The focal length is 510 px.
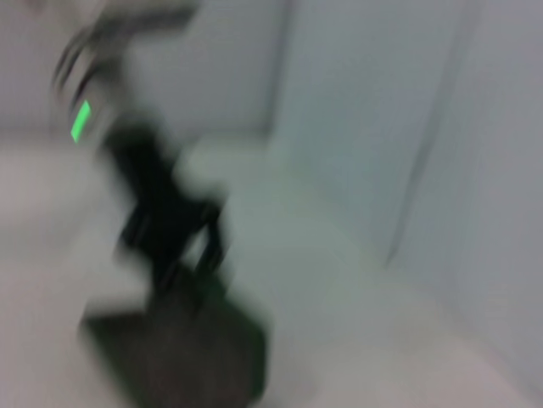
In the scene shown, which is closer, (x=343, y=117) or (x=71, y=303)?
(x=71, y=303)

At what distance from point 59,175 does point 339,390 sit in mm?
417

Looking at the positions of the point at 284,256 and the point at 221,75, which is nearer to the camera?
the point at 284,256

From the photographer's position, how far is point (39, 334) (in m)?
0.43

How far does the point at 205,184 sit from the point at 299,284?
21.8cm

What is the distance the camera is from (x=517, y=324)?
49.6 cm

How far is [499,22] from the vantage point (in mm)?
494

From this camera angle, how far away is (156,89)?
80.5 centimetres

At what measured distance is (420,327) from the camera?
0.52m

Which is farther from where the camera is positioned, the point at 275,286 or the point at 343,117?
the point at 343,117

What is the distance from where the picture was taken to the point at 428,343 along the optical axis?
508 millimetres

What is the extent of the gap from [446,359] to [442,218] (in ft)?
0.51

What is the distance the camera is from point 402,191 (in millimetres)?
634

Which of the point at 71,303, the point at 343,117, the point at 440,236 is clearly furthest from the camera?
the point at 343,117

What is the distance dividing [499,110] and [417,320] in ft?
0.73

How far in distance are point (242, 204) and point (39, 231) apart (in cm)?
23.8

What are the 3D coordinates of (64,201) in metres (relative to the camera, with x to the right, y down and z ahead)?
(-0.241, -0.004, 0.587)

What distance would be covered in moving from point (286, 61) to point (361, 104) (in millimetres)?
214

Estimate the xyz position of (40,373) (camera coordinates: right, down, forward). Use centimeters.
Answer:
(-18.4, 13.0, 40.2)

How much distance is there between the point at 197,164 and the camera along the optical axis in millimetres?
737

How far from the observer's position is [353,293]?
0.54 m

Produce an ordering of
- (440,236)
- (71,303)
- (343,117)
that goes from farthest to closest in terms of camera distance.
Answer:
(343,117)
(440,236)
(71,303)

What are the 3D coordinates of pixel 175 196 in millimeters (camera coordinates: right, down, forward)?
(-72, -6, 362)
